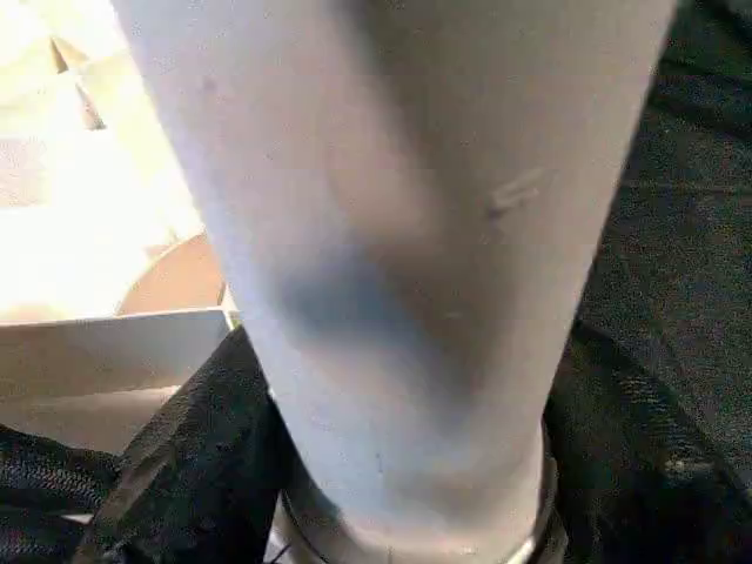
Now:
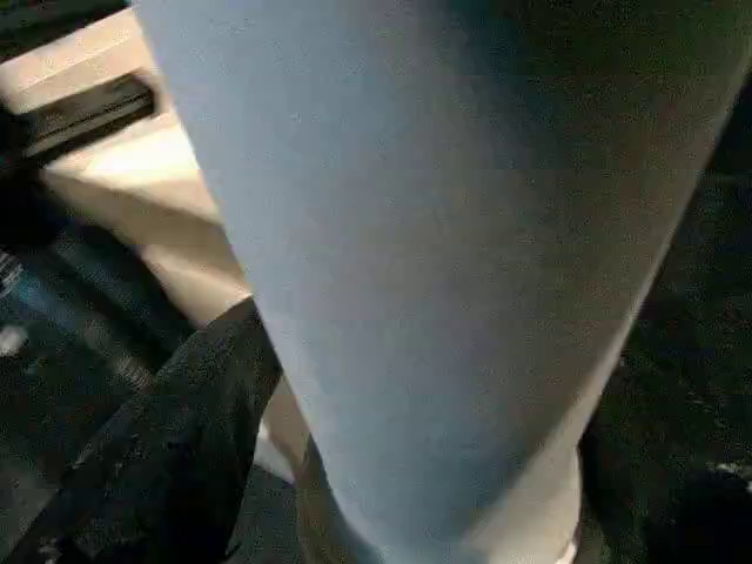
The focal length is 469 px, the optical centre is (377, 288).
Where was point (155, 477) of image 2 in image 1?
on the gripper
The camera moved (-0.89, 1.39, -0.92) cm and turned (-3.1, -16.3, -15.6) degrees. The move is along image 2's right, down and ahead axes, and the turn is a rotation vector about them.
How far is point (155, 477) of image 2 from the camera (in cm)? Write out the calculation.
Same point in image 1: it moves with the camera, so can't triangulate
Depth ≈ 6.3 cm
